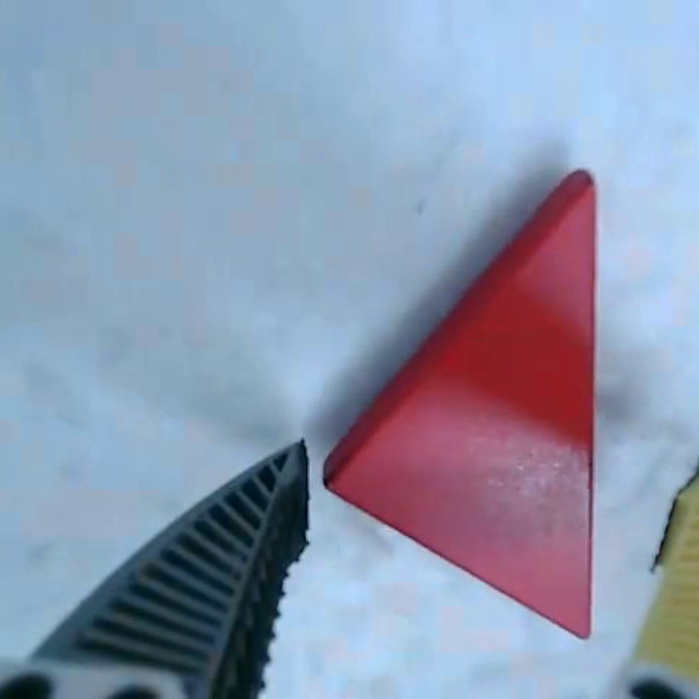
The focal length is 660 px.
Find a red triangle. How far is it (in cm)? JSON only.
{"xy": [468, 455], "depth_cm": 11.6}
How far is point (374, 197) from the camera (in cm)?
10.6
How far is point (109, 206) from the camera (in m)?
0.11
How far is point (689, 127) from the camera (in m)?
0.10
